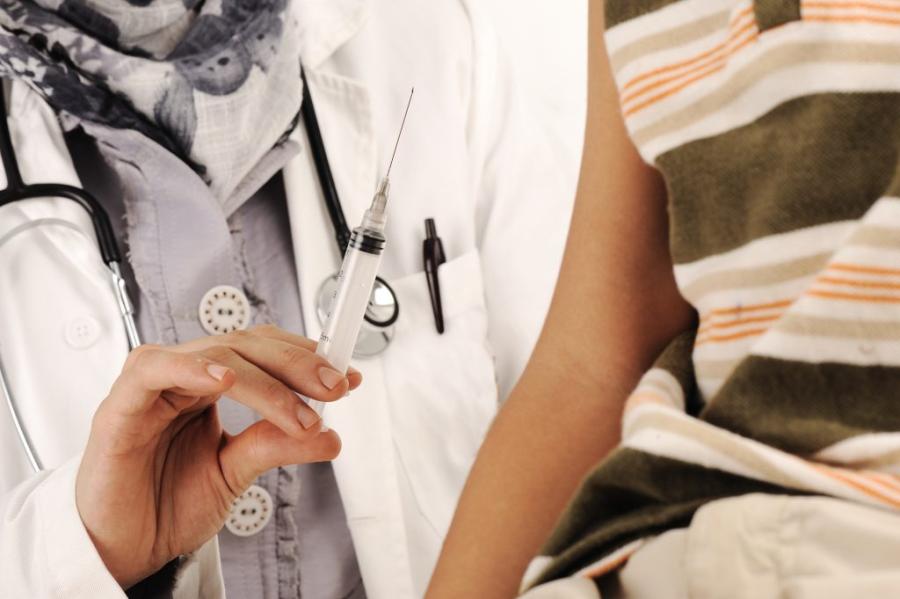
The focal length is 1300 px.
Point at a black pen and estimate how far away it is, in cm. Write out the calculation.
Location: (432, 269)
Opposite edges: (429, 218), (441, 334)
Size in the image = √((441 − 429)² + (334 − 218)²) = 117 px
Actual size ≈ 5.7 cm
Depth = focal length × actual size / size in the image = 1300 × 5.7 / 117 = 63.3 cm
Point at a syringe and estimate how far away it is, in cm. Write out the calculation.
Location: (357, 278)
Opposite edges: (318, 413), (414, 89)
Size in the image = √((414 − 318)² + (413 − 89)²) = 338 px
Actual size ≈ 11.3 cm
Depth = focal length × actual size / size in the image = 1300 × 11.3 / 338 = 43.5 cm
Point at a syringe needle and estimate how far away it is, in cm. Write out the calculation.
Location: (400, 132)
Opposite edges: (386, 178), (413, 87)
Size in the image = √((413 − 386)² + (178 − 87)²) = 95 px
Actual size ≈ 3.9 cm
Depth = focal length × actual size / size in the image = 1300 × 3.9 / 95 = 53.4 cm
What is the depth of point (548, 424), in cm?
43.9
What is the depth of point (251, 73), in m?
0.617
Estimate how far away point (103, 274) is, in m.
0.576
